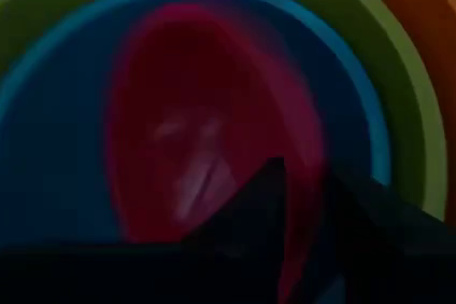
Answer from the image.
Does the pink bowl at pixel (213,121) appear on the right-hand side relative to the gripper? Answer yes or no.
No
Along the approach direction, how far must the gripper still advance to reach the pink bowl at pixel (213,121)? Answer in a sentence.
The axial distance from the jaws to the pink bowl at pixel (213,121) is 0.035 metres.
